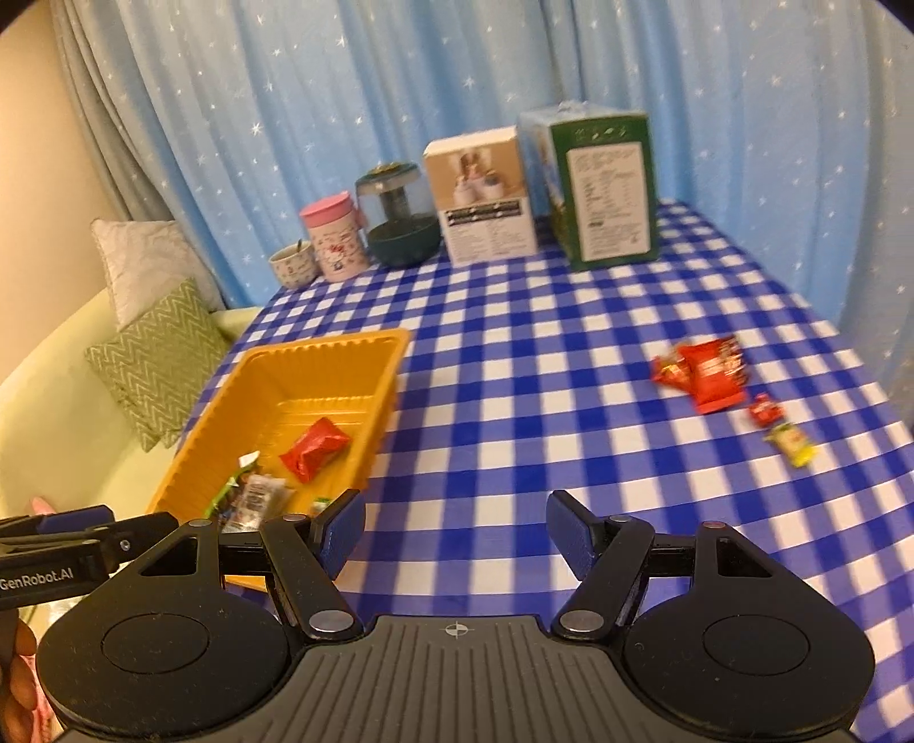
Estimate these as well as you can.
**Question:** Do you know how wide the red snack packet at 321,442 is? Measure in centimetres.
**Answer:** roughly 3.5 centimetres

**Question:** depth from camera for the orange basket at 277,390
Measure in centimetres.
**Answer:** I'd estimate 48.1 centimetres.

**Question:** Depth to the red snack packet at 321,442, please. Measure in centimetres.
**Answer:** Its depth is about 38.1 centimetres.

